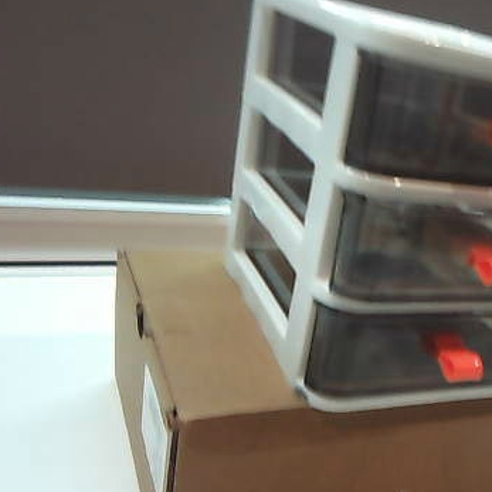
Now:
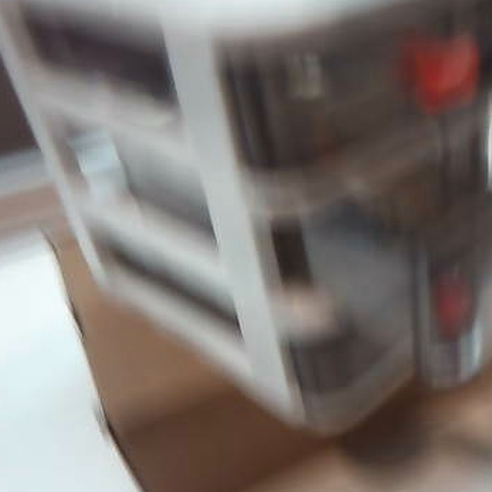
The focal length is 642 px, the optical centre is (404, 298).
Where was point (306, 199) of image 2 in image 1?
moved
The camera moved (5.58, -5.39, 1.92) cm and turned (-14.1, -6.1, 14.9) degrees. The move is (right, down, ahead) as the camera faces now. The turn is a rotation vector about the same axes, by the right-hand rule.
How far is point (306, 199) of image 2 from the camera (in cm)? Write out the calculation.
In image 1: it moved, so can't triangulate
Estimated depth ≈ 19.9 cm
